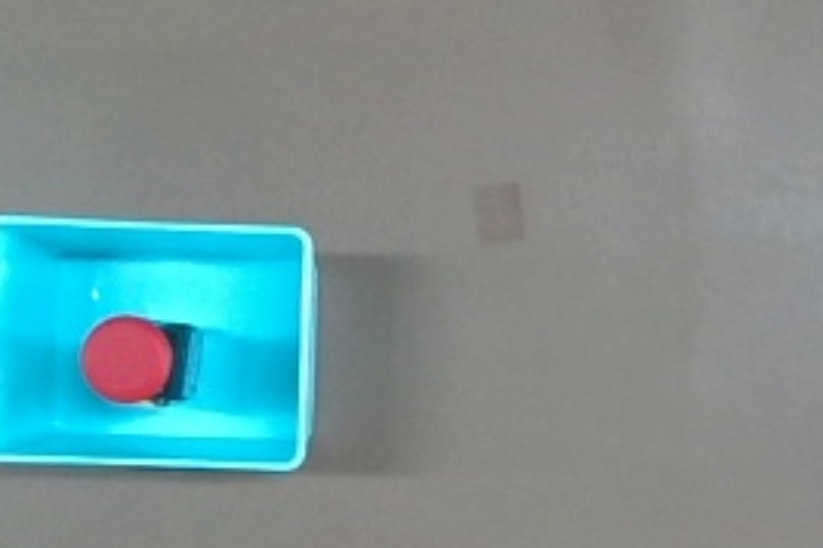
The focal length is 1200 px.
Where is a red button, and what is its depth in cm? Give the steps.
Position in the image: (124, 358)
Edges: (81, 360), (174, 360)
Size in the image = 174 - 81 = 93 px
Real size ~ 4.0 cm
Distance = focal length * real size / size in the image = 1200 * 4.0 / 93 = 51.6 cm
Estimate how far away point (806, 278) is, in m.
0.62
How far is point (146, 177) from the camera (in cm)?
60.0
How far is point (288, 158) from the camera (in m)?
0.60
